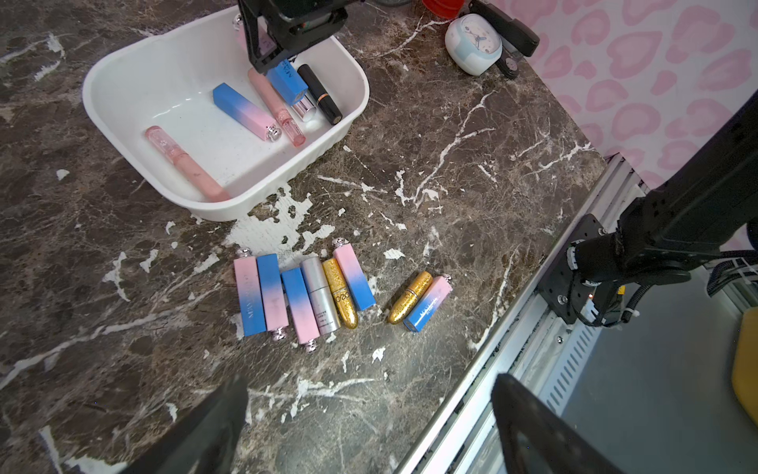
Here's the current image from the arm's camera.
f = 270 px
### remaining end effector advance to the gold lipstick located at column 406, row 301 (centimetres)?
About 17.8 cm.

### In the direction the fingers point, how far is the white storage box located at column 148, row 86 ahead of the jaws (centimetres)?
The white storage box located at column 148, row 86: 23.5 cm.

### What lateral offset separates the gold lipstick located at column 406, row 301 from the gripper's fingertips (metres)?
Roughly 0.042 m to the right for the gold lipstick located at column 406, row 301.

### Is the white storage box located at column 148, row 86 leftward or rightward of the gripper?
Left, I think.

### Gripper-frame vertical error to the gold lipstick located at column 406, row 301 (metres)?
The gripper's vertical error to the gold lipstick located at column 406, row 301, expressed in its own frame, is 0.113 m down.

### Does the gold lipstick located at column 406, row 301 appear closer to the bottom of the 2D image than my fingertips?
No.

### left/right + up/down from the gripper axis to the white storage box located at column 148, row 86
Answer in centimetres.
Aligning the claw with the white storage box located at column 148, row 86 in the tool frame takes 21.9 cm to the left and 9.4 cm up.

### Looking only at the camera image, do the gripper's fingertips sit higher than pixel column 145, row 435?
Yes.

